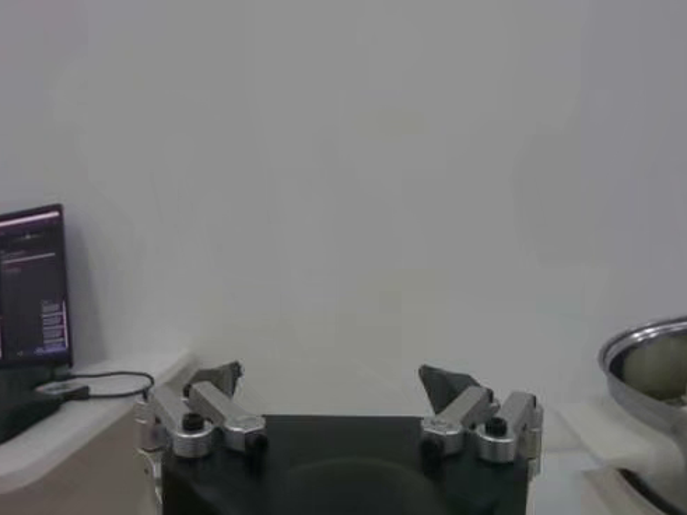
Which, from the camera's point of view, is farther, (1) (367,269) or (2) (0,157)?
(2) (0,157)

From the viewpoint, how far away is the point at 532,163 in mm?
617

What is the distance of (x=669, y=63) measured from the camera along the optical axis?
58.9 cm

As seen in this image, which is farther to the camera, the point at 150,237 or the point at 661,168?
the point at 150,237

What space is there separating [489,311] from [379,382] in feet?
0.59

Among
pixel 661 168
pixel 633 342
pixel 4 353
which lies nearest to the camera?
pixel 633 342

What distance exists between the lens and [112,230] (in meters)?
0.69

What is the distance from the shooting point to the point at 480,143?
62.2 cm

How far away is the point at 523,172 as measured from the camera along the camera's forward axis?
2.030 feet

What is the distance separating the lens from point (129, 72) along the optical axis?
2.204ft

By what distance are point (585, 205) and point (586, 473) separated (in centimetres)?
35.3

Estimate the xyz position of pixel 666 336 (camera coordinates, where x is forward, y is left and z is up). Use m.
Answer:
(0.441, -0.298, -0.073)

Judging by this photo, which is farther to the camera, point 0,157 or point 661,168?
point 0,157

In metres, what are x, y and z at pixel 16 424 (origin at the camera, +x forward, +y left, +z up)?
(0.436, 0.328, -0.167)

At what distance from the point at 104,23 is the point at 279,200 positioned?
0.38m

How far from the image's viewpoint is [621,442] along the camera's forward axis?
30.5cm

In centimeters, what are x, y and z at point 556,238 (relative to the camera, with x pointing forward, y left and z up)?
(62.0, -27.7, 2.5)

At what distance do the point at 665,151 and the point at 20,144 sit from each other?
92.8cm

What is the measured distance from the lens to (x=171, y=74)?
665mm

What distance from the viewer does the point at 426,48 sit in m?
0.62

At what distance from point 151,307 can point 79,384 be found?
16.3 centimetres

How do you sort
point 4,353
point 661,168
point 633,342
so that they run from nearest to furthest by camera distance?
point 633,342 → point 661,168 → point 4,353

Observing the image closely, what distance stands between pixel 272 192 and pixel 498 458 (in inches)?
21.74
